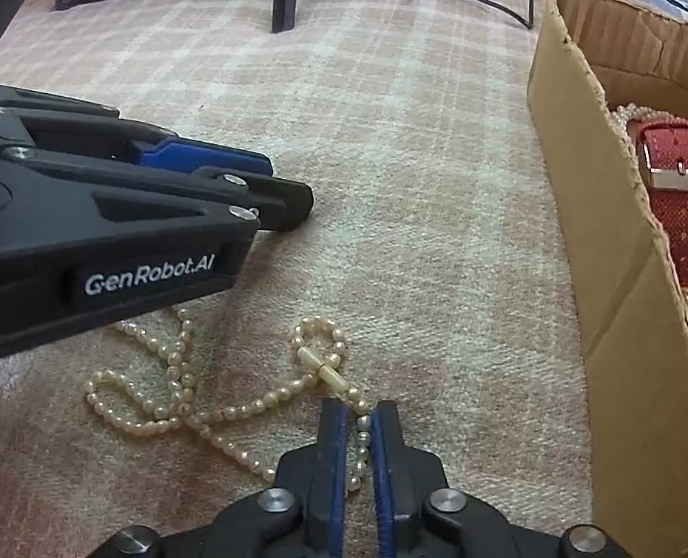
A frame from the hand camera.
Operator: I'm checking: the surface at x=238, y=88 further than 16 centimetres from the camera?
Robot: Yep.
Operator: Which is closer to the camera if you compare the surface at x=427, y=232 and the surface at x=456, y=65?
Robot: The surface at x=427, y=232.
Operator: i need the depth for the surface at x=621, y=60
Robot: Approximately 17.7 centimetres.
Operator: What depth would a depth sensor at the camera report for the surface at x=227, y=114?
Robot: Approximately 20.4 centimetres.
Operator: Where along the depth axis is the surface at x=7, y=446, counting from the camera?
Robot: Approximately 11.6 centimetres.
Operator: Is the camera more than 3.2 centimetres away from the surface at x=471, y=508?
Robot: Yep.
